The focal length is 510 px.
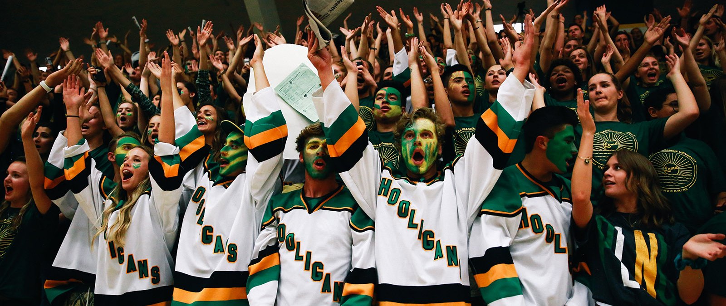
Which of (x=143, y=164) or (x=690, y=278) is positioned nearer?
(x=690, y=278)

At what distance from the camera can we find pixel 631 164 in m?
2.99

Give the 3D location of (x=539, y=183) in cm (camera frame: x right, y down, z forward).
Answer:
(104, 18, 301)

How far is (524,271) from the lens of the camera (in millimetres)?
2771

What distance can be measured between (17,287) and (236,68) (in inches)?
113

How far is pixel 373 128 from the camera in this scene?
4.14 meters

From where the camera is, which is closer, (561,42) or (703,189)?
(703,189)

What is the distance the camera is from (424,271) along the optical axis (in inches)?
109

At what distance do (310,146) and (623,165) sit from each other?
1902 millimetres

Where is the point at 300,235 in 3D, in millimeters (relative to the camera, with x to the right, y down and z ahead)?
(-376, 496, 3045)

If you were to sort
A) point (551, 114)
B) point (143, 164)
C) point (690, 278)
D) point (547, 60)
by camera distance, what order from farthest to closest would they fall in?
1. point (547, 60)
2. point (143, 164)
3. point (551, 114)
4. point (690, 278)

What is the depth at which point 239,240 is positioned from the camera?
323 cm

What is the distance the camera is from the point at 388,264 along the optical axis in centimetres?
282

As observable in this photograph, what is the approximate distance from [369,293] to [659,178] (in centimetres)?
207

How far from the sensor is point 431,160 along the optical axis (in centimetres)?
314

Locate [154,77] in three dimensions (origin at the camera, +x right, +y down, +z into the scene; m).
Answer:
(-2.44, -0.89, 5.98)

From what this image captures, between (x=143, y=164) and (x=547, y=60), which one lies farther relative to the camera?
(x=547, y=60)

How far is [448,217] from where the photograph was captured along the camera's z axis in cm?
290

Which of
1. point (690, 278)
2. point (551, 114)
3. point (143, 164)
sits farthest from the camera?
point (143, 164)

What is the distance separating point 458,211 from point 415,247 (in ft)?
1.13

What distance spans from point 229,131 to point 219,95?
2126 mm

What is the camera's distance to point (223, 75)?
5.37m

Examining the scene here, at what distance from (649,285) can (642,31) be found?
20.1ft
